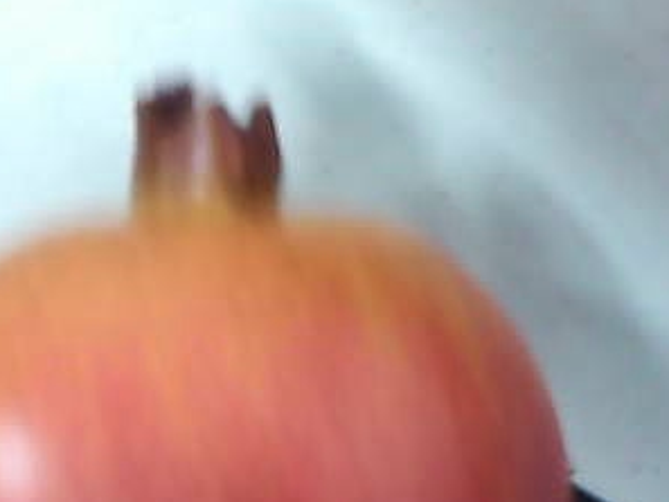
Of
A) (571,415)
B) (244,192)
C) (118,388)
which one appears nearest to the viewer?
(118,388)

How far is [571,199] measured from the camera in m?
0.149

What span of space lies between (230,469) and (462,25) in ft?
0.279

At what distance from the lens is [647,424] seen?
0.145 meters

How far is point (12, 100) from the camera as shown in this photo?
149 millimetres

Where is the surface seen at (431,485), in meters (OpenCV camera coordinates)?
(0.008, 0.020, 0.087)

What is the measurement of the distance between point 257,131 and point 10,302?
1.34 inches

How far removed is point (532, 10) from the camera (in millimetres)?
143

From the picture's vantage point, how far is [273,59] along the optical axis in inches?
5.84

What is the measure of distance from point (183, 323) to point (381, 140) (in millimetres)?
71

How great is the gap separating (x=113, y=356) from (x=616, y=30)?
8.8 cm

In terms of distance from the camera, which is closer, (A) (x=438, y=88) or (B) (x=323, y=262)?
(B) (x=323, y=262)

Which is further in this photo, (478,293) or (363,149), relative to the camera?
(363,149)

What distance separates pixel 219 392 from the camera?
84mm

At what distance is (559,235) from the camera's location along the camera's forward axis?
148mm

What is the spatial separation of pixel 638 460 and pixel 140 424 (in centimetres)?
8.6

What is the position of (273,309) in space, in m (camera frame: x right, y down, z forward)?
(-0.005, 0.005, 0.089)

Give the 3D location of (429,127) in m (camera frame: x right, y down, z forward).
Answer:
(0.013, -0.018, 0.151)

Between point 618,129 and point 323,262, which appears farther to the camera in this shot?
point 618,129

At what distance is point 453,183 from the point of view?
0.150 metres

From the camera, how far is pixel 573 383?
0.146m

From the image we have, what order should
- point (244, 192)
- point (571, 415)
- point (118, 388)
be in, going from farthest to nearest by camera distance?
point (571, 415) → point (244, 192) → point (118, 388)
